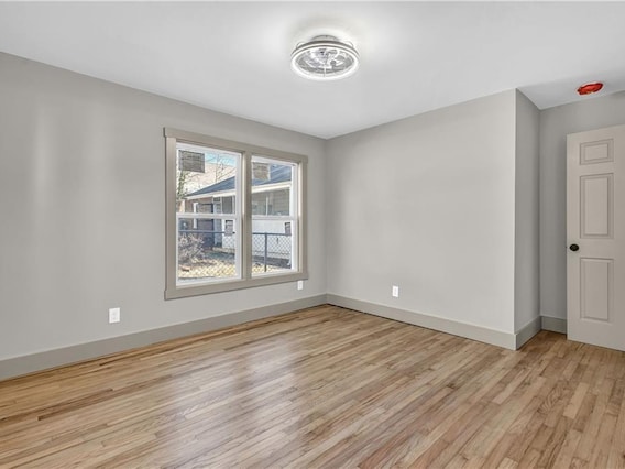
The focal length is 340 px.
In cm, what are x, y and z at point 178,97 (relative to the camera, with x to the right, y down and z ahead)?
(-136, -140, 349)

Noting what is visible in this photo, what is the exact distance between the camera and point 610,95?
324cm

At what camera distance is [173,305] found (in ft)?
11.6

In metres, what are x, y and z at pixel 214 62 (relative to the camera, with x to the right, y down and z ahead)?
(-0.79, -1.39, 2.74)

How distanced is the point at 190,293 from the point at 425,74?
314 cm

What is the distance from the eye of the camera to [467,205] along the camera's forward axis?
3.53m

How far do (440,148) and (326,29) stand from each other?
80.7 inches

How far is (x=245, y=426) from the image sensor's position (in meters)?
1.98

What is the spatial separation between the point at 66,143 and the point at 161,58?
110cm

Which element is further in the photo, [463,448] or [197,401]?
[197,401]

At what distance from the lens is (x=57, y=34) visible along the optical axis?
7.91 ft

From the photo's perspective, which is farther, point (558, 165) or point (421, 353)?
point (558, 165)

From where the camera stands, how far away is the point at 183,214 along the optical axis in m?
3.71

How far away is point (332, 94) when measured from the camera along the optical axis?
337 cm

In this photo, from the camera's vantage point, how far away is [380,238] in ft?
14.4

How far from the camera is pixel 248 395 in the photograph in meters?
2.33

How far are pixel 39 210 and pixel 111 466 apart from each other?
2.13m

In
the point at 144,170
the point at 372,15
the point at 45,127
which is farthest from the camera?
the point at 144,170

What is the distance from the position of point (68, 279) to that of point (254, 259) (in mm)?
2016

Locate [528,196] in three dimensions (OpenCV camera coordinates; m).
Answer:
(2.28, -0.40, 3.46)

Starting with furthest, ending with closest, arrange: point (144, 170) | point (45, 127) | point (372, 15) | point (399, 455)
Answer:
point (144, 170), point (45, 127), point (372, 15), point (399, 455)

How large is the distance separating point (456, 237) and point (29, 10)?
153 inches
